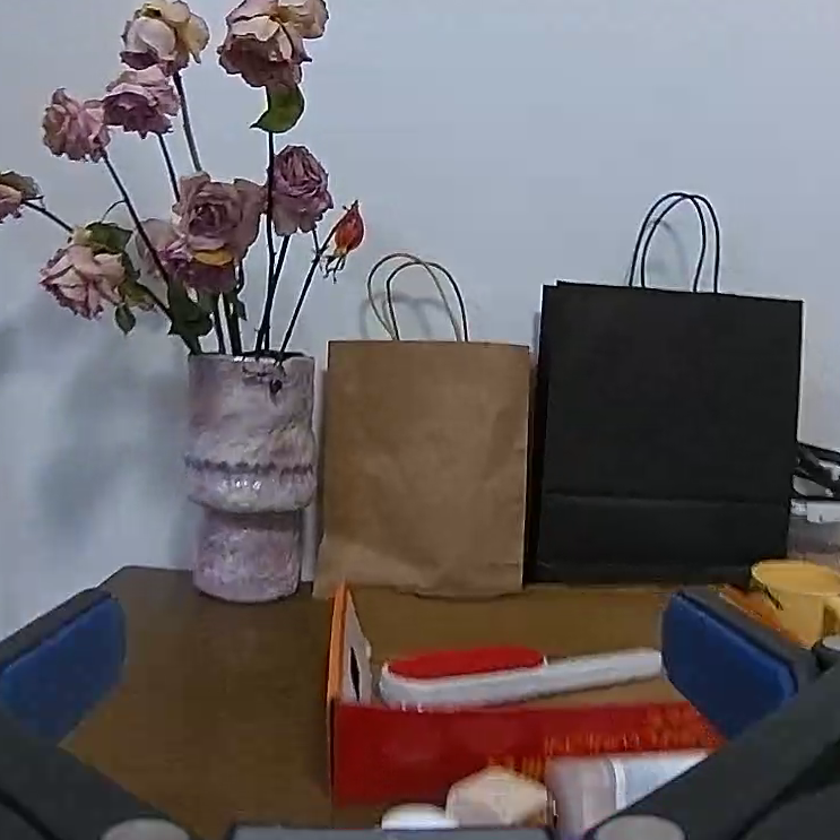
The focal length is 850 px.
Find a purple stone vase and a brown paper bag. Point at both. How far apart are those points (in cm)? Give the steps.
Purple stone vase: pixel (252, 447), depth: about 77.9 cm
Brown paper bag: pixel (422, 468), depth: about 82.7 cm
Gap across the image: about 16.1 cm
Depth gap = 82.7 - 77.9 = 4.8 cm
Straight-line distance = sqrt(gap across the image^2 + depth gap^2) = sqrt(16.1^2 + 4.8^2) = 16.8 cm
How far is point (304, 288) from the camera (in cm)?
85.6
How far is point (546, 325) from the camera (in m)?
0.788
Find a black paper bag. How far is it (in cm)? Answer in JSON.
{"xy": [667, 401], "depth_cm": 76.8}
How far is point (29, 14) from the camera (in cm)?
88.8
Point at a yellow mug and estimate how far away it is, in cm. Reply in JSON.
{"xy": [805, 590], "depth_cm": 64.5}
